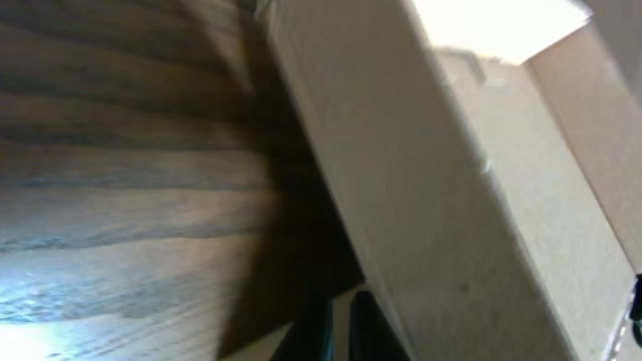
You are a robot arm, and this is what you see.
Determine the distance from the spot at pixel 502,334 to the spot at pixel 363,14. I need it in m. Roughly is fine. Leave out the unit.
0.07

distance camera the spot at pixel 407,236
I need it in m. Roughly is fine. Leave out the unit.
0.09

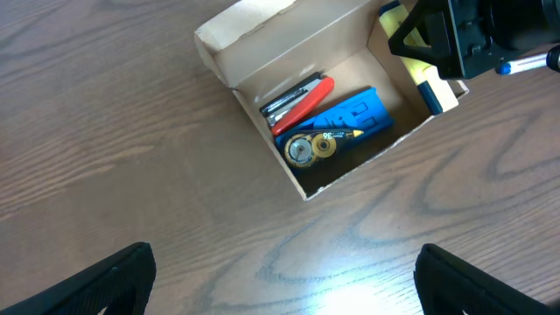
Determine the distance from the spot at pixel 51,24 to the spot at pixel 318,290. I need it in m. Roughly is fine. Leave out the unit.
0.56

distance camera the spot at pixel 122,151
I need it in m. Roughly is fine. Leave out the unit.
0.40

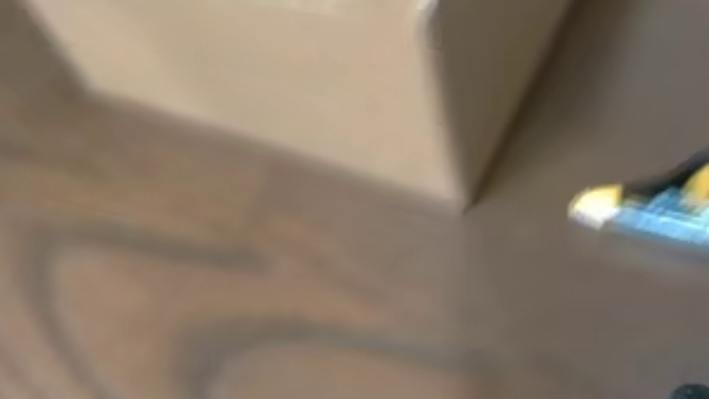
Determine the distance from the spot at pixel 223,62 to the spot at pixel 86,334. I need it in m. Roughly is fine. Leave out the unit.
0.11

distance camera the spot at pixel 528,161
I need it in m. Roughly is fine. Leave out the unit.
0.29

